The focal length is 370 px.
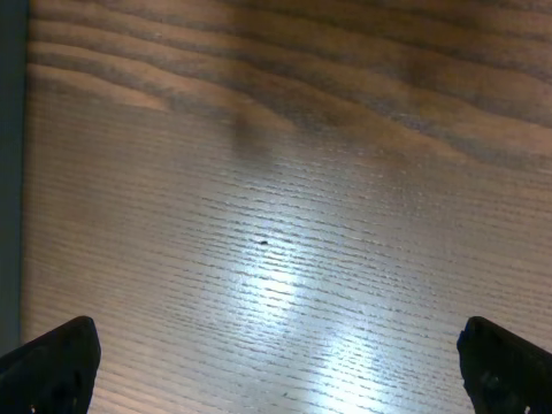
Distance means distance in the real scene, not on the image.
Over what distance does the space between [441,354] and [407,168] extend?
9.3 centimetres

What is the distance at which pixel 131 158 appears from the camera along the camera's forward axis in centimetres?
18.1

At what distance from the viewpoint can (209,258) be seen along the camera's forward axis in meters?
0.187

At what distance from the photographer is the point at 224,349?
19.8 cm

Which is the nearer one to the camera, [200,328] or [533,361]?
[533,361]

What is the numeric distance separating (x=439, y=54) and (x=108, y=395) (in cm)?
24.8

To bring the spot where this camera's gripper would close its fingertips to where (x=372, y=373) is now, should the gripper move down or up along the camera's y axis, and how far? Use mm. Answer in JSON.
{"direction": "down", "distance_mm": 50}

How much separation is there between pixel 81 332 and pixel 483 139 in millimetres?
161

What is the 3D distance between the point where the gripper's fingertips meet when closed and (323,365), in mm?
110

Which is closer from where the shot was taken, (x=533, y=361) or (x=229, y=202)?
(x=533, y=361)

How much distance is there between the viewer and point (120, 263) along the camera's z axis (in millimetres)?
195

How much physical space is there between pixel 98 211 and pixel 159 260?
0.040 m

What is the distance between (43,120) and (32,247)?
7.0 centimetres

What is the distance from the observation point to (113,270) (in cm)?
19.7

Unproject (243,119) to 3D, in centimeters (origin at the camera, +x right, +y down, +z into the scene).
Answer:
(-1.5, -4.0, 16.8)

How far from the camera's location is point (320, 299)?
183 mm

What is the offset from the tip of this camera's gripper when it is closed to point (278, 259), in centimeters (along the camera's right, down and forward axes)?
(0.3, -0.9, 8.6)

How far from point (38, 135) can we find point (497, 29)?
0.212 metres

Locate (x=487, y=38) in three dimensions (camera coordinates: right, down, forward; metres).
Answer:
(0.083, -0.067, 0.147)

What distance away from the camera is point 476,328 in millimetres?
87

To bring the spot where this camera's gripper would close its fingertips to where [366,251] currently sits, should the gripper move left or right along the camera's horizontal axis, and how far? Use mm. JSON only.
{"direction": "right", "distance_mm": 43}

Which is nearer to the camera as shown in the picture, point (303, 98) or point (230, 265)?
point (303, 98)

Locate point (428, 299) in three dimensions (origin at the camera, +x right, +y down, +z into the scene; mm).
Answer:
(72, 43, 175)

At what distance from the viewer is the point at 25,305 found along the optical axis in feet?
0.692

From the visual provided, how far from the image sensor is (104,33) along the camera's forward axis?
16.9 cm

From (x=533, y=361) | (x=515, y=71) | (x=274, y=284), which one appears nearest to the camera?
(x=533, y=361)

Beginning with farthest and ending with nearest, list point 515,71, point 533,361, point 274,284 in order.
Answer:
1. point 274,284
2. point 515,71
3. point 533,361
